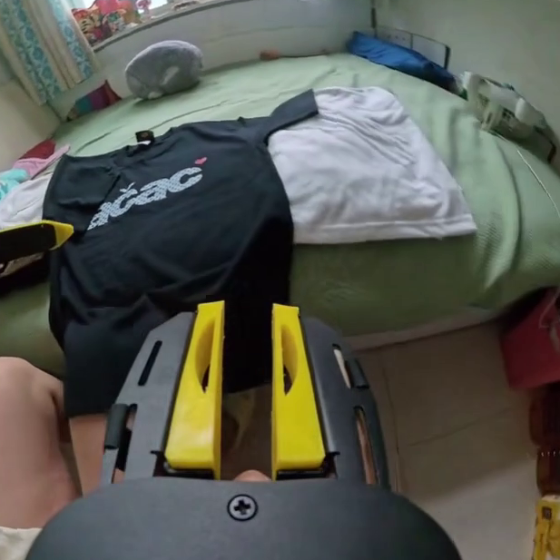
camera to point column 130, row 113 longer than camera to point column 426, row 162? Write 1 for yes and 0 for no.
1
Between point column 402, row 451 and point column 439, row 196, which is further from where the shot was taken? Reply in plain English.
It would be point column 402, row 451.
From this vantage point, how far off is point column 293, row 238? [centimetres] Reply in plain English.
Point column 293, row 238 sits about 35.7 centimetres away.
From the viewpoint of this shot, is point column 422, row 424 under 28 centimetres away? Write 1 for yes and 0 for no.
0
